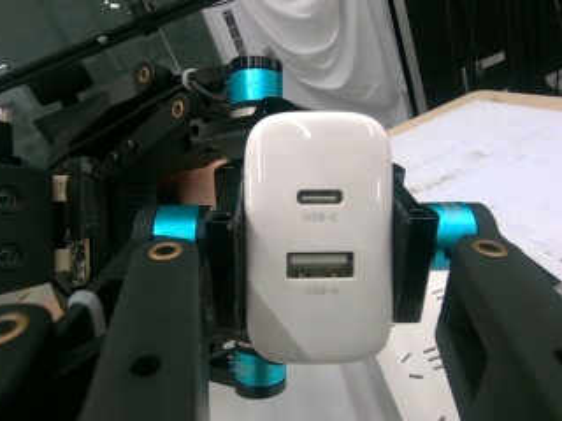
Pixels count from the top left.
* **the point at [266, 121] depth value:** 0.085 metres
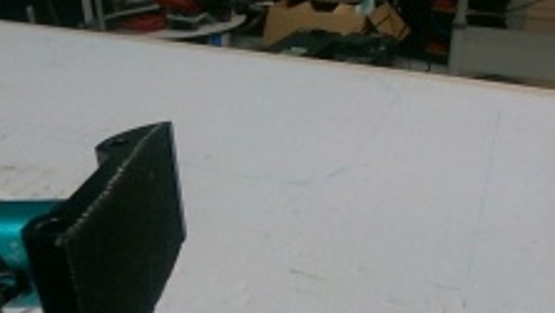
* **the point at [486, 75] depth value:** 1.726 metres
